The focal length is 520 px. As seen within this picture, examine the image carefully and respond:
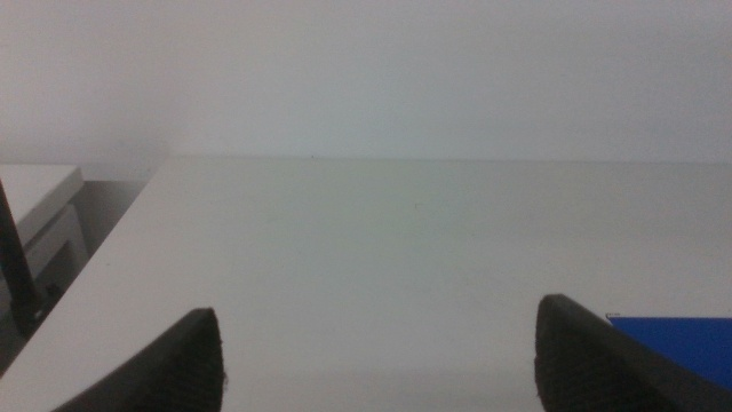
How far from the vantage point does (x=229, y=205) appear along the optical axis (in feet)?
1.802

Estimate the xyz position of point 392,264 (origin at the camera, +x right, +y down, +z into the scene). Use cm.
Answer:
(2.4, 5.1, 45.4)

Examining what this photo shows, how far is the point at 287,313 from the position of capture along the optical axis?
15.47 inches

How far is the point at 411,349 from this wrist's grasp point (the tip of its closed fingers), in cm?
25.6

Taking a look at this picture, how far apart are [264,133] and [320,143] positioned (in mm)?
70

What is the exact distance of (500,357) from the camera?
36.1 cm

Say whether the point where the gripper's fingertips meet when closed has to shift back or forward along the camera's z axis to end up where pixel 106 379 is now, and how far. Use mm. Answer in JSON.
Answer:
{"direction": "back", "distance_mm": 33}

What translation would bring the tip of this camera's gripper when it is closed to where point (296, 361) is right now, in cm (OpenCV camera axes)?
(-5.0, 7.3, 22.9)

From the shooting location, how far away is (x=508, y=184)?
625mm

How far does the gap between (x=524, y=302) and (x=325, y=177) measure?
0.293m

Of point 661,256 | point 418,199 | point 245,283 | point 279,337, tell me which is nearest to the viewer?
point 279,337

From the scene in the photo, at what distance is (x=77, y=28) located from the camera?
0.581m

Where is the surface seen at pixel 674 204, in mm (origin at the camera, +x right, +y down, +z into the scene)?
(350, -2, 591)

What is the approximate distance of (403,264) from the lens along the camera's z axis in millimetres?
454

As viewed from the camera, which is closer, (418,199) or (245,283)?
(245,283)

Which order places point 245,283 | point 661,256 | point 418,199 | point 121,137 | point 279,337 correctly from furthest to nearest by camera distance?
point 121,137, point 418,199, point 661,256, point 245,283, point 279,337

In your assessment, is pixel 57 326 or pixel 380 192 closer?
pixel 57 326

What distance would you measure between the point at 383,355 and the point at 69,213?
433 mm

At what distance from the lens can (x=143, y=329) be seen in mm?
374

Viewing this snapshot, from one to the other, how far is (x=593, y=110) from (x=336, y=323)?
1.478 feet

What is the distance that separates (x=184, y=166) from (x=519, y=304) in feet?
1.437

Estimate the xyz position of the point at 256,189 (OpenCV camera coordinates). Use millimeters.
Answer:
(-123, -19, 587)

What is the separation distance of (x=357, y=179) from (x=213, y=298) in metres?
0.264

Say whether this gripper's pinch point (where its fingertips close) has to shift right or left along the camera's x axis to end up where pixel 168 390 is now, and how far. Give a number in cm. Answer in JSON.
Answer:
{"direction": "left", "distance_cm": 3.8}

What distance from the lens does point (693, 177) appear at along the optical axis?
65.9cm

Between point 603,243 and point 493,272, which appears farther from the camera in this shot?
point 603,243

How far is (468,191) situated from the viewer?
0.604 metres
